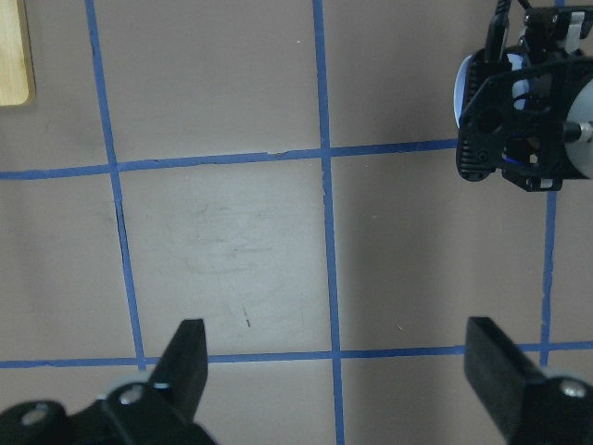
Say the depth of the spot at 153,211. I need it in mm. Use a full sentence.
The estimated depth of the spot at 153,211 from the camera is 498 mm.
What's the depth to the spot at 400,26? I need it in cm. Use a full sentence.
The spot at 400,26 is at a depth of 44.6 cm.
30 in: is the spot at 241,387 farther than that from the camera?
no
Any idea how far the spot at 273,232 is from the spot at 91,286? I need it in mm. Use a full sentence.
The straight-line distance between the spot at 273,232 and the spot at 91,286 is 232 mm.
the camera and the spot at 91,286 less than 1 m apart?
yes
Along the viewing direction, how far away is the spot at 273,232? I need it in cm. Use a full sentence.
The camera sees the spot at 273,232 at a depth of 49.5 cm.
